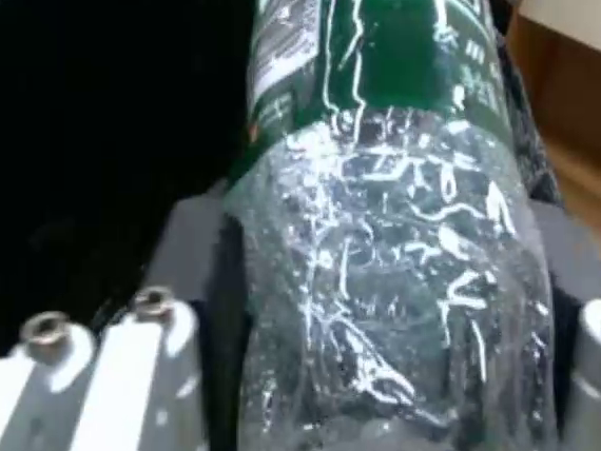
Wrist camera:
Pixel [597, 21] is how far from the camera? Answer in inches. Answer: 42 inches
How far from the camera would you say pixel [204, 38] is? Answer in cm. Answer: 27 centimeters
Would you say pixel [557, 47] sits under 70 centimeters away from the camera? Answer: no
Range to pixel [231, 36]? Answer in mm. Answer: 274 millimeters
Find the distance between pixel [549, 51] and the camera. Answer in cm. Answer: 139 centimeters
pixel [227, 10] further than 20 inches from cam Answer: no
